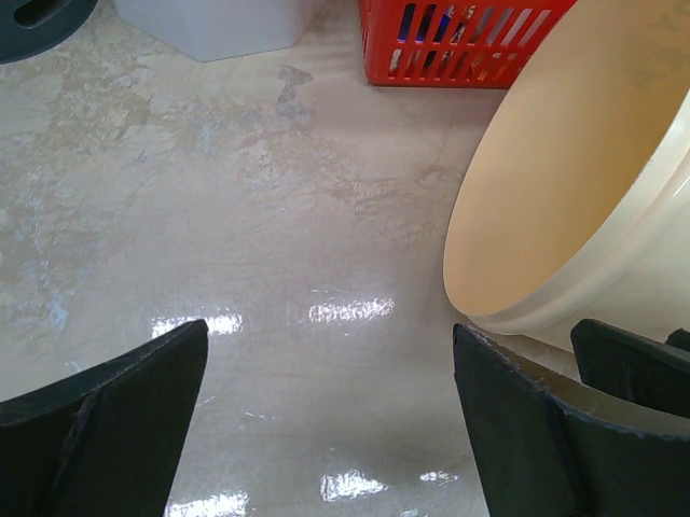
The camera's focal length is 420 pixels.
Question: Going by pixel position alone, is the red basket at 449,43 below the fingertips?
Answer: nope

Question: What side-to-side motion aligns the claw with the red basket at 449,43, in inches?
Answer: right by 3.5

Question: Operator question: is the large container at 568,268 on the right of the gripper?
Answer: yep

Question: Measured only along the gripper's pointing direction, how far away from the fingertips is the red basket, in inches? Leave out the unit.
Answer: 10.7

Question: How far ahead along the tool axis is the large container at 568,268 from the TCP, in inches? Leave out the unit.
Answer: 1.5

